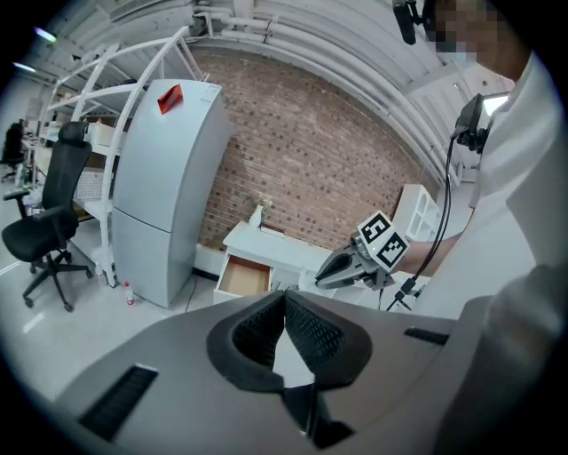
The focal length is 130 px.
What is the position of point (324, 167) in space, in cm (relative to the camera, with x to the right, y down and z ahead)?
(44.4, -65.7, 141.8)

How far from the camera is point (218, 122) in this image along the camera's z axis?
0.734 metres

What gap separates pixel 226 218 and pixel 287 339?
1.368 metres

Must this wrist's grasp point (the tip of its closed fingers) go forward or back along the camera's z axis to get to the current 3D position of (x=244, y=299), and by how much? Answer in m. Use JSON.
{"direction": "back", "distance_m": 0.023}

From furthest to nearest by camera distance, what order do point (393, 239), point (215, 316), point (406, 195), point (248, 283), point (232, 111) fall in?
point (406, 195), point (232, 111), point (248, 283), point (393, 239), point (215, 316)

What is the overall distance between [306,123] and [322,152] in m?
0.367

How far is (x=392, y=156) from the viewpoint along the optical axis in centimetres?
154.0

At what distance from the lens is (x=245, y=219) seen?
55.14 inches

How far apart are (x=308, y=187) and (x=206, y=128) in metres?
1.103

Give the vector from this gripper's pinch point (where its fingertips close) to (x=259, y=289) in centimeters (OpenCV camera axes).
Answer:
(-18.7, 39.4, 77.0)

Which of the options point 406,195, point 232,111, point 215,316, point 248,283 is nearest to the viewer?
point 215,316

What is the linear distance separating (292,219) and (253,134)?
39.27 inches

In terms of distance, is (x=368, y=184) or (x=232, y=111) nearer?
(x=232, y=111)

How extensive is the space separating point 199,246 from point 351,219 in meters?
1.866

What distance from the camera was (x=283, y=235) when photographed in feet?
4.425

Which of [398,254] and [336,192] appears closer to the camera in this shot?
[398,254]

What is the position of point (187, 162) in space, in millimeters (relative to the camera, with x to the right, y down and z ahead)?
(-541, -352, 610)

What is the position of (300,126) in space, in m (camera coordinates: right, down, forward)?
(0.167, -1.079, 1.266)

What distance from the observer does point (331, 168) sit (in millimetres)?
1434

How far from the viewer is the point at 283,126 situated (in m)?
1.240

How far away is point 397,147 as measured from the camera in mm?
1518

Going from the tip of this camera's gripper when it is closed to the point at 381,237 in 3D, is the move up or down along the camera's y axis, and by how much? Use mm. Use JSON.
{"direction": "up", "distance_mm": 32}

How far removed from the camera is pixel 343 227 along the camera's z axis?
64.41 inches

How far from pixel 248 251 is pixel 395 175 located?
2236 mm

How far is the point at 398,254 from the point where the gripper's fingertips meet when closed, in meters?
0.218

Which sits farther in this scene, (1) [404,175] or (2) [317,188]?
(1) [404,175]

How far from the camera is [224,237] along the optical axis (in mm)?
1409
